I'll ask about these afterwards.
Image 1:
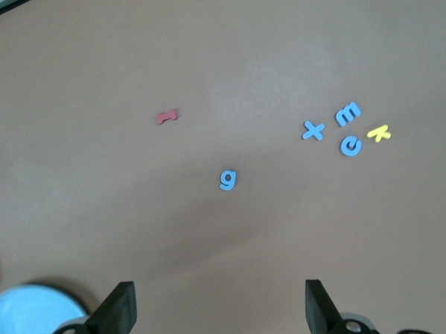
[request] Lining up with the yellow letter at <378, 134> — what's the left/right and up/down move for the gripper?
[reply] 9.4 inches to the right / 3.9 inches up
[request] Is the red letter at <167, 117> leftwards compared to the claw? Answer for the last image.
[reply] yep
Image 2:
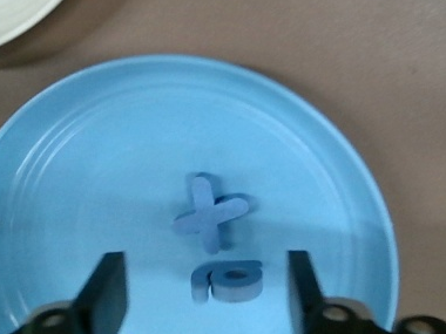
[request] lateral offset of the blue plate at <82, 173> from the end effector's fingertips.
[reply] 2.4 inches to the left
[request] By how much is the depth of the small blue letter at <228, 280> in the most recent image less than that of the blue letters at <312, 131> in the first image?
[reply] 10.2 inches
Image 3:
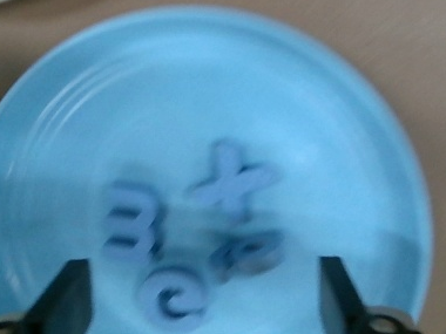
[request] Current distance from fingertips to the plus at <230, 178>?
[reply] 1.8 inches
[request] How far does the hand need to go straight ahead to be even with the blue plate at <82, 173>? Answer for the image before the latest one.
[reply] 2.2 inches
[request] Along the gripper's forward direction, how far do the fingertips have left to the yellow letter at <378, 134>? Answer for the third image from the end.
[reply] 12.3 inches
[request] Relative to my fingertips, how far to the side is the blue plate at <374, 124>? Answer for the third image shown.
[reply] 2.7 inches to the right
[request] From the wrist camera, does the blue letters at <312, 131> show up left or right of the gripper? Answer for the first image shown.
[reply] right
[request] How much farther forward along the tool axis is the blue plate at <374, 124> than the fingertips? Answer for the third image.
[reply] 1.1 inches
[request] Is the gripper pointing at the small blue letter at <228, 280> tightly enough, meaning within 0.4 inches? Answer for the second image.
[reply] nope
